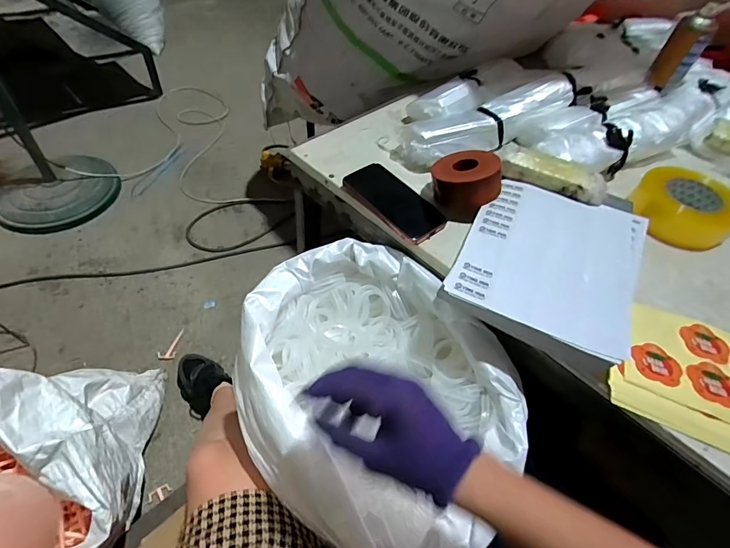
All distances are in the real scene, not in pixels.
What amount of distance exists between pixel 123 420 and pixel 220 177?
0.95 meters

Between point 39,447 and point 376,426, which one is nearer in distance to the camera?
point 376,426

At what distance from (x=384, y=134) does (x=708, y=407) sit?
59.9 cm

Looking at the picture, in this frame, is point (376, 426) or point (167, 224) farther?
point (167, 224)

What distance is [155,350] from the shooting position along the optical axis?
1079 mm

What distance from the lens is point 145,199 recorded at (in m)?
1.45

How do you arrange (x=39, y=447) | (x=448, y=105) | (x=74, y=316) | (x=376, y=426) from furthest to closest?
1. (x=74, y=316)
2. (x=448, y=105)
3. (x=39, y=447)
4. (x=376, y=426)

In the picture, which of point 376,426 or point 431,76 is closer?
point 376,426

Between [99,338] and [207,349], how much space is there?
29.6cm

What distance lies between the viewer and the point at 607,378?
486 millimetres

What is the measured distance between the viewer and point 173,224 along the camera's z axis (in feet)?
4.54

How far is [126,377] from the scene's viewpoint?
3.092ft

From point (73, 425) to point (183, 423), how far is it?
387 mm

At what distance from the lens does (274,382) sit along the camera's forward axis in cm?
47.5

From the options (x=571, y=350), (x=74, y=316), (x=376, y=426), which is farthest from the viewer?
(x=74, y=316)

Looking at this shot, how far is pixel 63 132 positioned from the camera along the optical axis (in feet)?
5.15

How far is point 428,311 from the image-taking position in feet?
1.96

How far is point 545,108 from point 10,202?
5.216ft

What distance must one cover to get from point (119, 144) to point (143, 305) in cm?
81.1

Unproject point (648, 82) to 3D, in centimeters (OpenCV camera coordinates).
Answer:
(55.5, -37.7, 84.8)

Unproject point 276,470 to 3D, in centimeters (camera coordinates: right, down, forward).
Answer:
(-10.2, 22.4, 46.9)

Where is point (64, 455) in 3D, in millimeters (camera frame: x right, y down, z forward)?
(-429, 259, 570)

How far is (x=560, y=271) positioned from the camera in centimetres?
53.7
